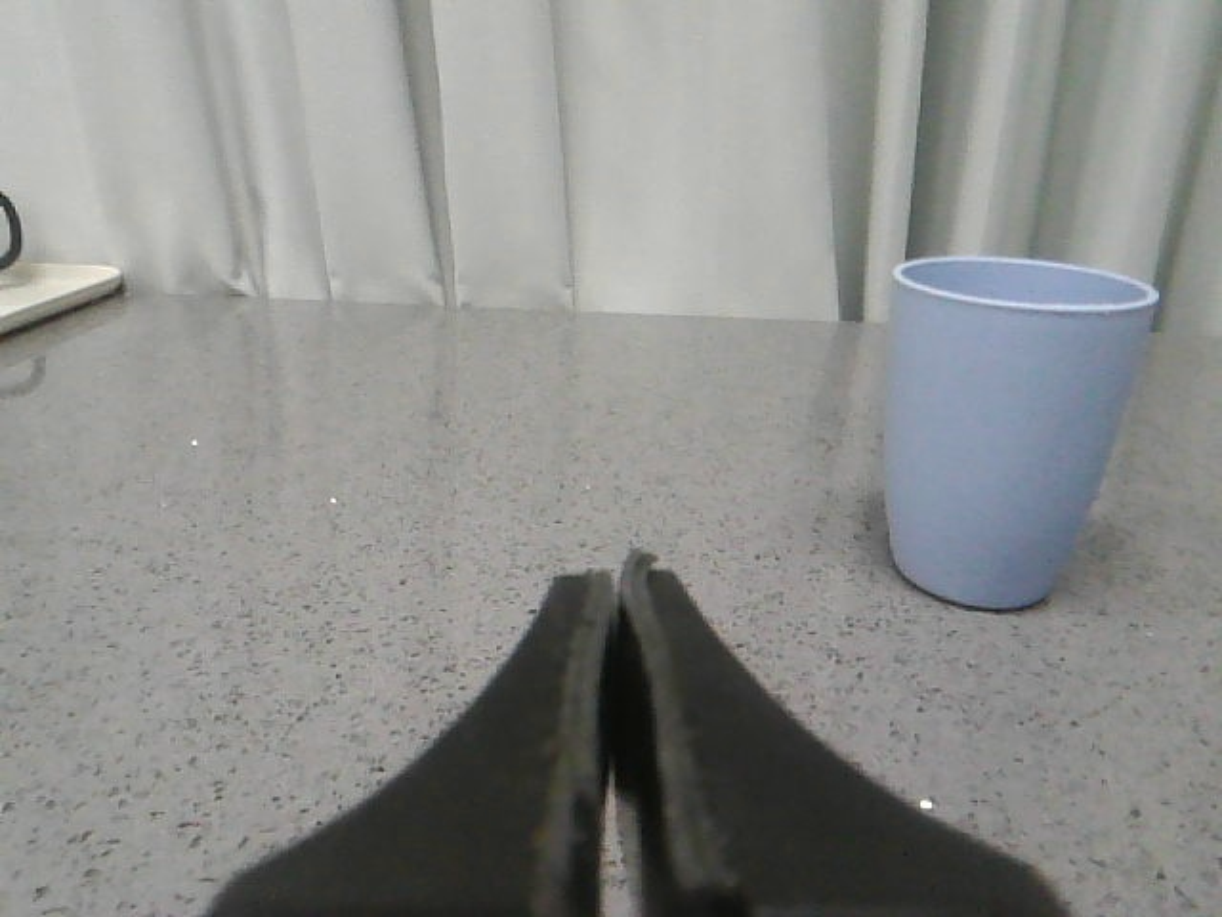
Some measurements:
**Question:** Say the depth of the blue cup. (Unit: millimetres) Answer in JSON.
**Answer:** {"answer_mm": 281}

**Question:** What is the true length of the blue cup, not its size in pixels, in millimetres? Answer in JSON.
**Answer:** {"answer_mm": 122}

